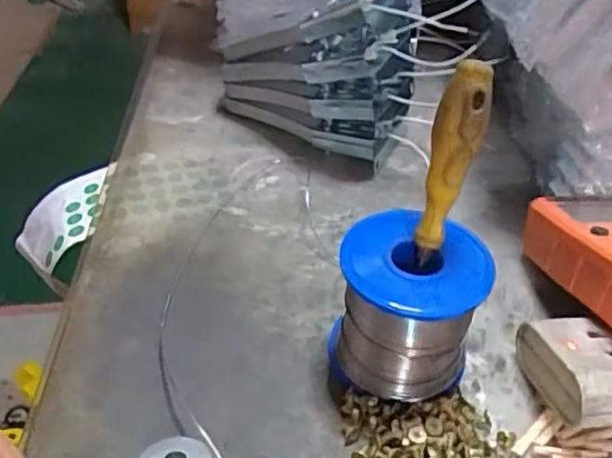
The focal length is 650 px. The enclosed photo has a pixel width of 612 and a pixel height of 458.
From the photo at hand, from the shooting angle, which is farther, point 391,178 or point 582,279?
point 391,178

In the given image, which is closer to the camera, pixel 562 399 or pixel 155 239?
pixel 562 399

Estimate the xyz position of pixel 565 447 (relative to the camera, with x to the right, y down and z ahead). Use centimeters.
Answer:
(11.3, 9.5, 28.1)

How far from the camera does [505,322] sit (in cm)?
33.8

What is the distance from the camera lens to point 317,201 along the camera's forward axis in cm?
40.5

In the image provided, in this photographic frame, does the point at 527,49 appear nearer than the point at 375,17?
Yes

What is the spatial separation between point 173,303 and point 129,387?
0.171 feet

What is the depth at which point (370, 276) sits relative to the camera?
0.270m

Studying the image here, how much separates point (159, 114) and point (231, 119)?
5.1 centimetres

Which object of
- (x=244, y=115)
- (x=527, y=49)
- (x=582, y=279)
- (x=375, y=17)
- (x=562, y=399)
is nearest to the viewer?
(x=562, y=399)

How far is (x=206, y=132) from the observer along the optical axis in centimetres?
45.5

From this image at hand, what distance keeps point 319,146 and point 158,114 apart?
0.123 meters

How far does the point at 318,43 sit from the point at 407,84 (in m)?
0.074

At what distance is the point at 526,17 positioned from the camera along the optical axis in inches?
14.07

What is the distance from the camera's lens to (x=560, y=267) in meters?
0.328

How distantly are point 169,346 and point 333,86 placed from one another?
0.628 feet

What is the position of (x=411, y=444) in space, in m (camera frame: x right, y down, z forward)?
(0.044, 0.090, 0.270)

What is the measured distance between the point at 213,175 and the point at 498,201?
18.2cm

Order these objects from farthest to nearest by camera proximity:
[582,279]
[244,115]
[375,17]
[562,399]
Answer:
[244,115] → [375,17] → [582,279] → [562,399]

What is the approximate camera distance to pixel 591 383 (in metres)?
0.262

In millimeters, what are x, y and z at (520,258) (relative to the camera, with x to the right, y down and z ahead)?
(125, 17, 379)

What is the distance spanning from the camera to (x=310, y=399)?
296 mm

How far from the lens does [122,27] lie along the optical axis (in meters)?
2.300
